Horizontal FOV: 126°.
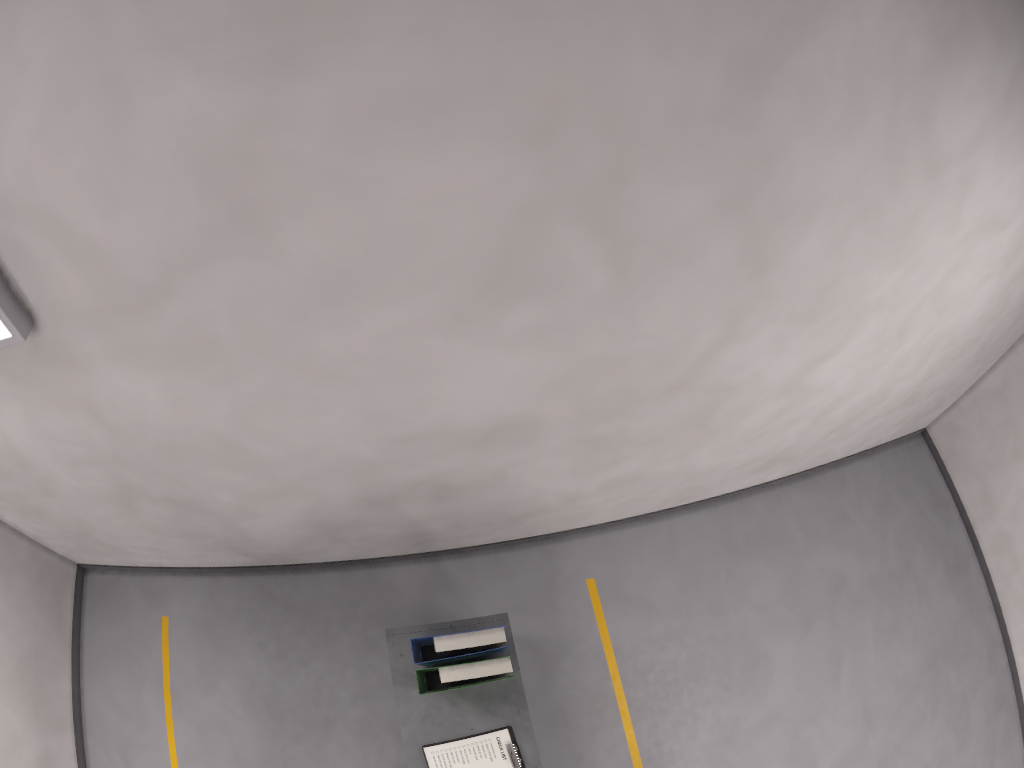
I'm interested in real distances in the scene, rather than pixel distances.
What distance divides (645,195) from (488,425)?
0.84 meters

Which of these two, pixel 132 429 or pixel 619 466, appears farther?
pixel 619 466

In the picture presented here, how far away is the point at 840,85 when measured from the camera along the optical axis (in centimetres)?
63.7

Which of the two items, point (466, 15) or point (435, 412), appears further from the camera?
point (435, 412)

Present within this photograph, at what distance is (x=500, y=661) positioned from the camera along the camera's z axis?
1.18 metres

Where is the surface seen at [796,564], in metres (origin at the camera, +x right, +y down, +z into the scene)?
(1.942, 1.232, 2.601)

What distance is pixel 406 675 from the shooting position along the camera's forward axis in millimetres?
1371

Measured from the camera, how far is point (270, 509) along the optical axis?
1.65m

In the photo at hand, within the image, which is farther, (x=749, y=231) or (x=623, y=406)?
(x=623, y=406)

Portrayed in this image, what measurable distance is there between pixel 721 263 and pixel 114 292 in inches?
54.31

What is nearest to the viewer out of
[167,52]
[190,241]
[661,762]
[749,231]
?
[167,52]

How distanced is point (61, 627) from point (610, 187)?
11.848 ft

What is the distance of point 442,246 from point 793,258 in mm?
909

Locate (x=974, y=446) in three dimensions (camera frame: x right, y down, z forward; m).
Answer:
(4.263, 0.576, 2.743)

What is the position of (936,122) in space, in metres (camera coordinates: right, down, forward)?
(1.084, -0.668, 0.694)

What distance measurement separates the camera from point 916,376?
6.762 feet

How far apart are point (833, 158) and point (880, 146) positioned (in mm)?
167

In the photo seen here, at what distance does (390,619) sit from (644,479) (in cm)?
154.5

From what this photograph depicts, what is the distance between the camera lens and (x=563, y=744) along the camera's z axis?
1923 millimetres

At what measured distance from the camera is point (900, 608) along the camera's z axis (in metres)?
2.37

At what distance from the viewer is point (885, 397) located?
217.8 cm

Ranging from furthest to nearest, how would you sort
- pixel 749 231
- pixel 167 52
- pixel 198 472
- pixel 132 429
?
pixel 198 472
pixel 132 429
pixel 749 231
pixel 167 52

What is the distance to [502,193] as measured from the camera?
77.9 cm
